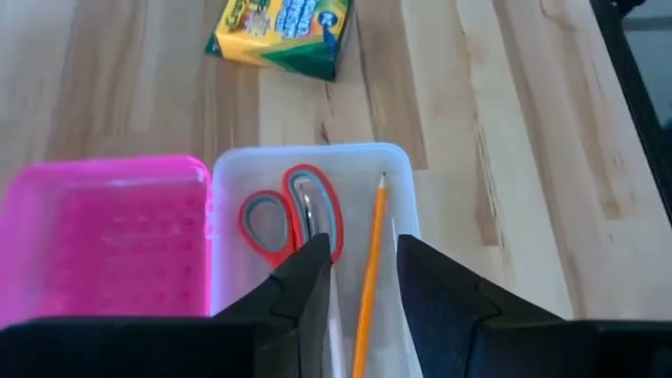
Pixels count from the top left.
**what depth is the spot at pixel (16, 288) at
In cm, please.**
21.8cm

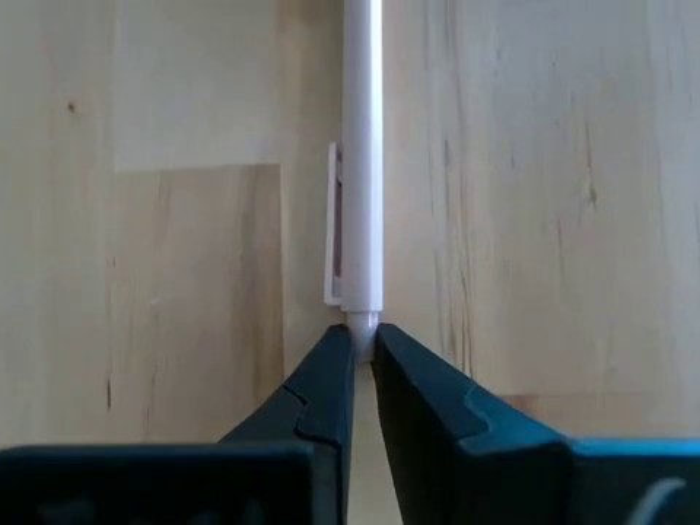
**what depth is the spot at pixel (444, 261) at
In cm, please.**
10.7cm

